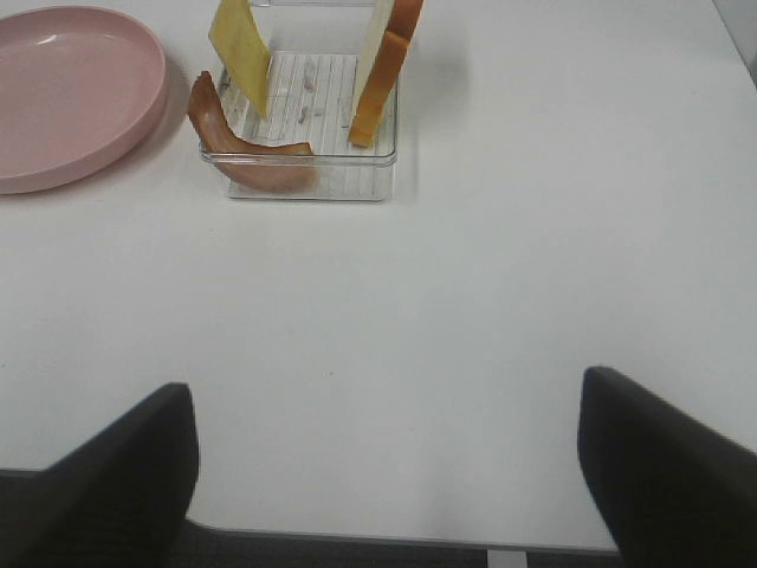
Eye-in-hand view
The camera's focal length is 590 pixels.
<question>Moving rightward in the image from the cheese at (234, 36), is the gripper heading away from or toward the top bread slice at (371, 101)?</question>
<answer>toward</answer>
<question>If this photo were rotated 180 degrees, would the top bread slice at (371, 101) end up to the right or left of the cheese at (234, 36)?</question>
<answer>left</answer>
